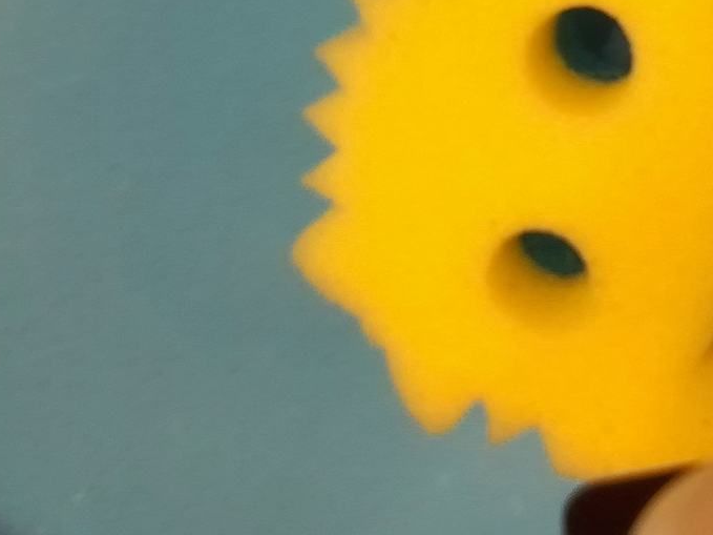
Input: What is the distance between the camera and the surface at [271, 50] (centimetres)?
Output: Roughly 20.6 cm.
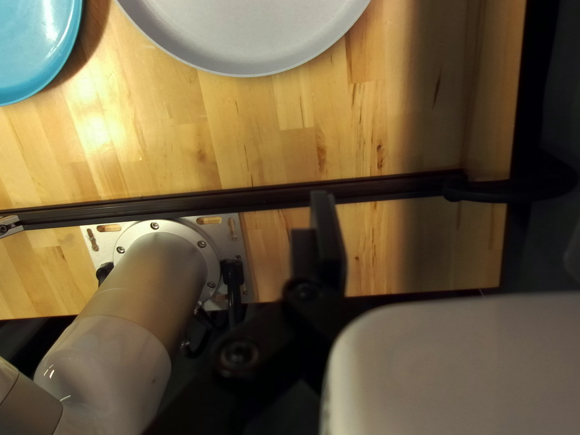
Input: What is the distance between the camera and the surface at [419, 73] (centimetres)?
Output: Roughly 39.7 cm.
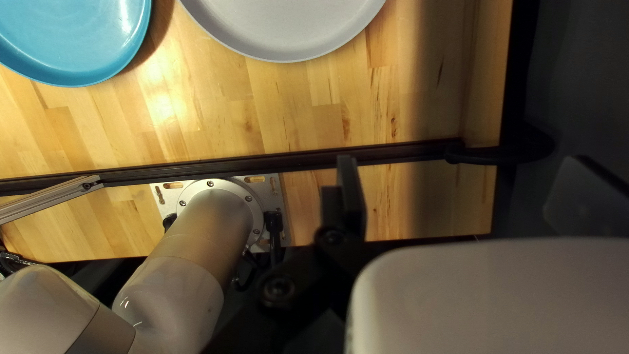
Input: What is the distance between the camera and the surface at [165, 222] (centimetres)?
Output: Roughly 51.3 cm.
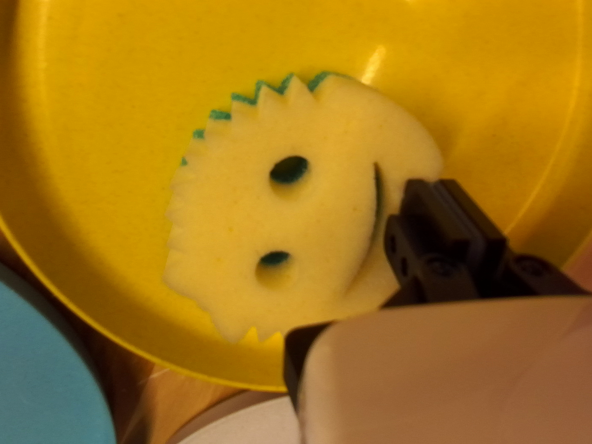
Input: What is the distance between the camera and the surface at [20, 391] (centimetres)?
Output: Roughly 21.0 cm.
